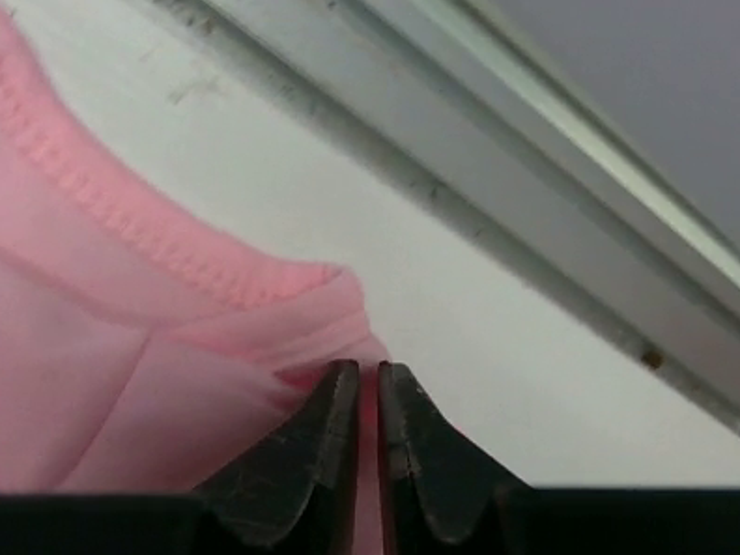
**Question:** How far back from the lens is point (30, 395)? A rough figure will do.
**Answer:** That's 0.12 m.

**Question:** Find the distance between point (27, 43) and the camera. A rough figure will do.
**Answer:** It's roughly 0.13 m from the lens.

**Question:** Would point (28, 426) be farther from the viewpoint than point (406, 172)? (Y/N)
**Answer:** N

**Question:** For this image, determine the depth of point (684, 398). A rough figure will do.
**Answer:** About 0.21 m from the camera.

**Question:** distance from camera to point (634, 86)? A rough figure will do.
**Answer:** 0.19 m from the camera.

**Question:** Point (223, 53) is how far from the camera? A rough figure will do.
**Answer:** Somewhere near 0.17 m.

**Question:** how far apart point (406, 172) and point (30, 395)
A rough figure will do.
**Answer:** That's roughly 0.10 m.

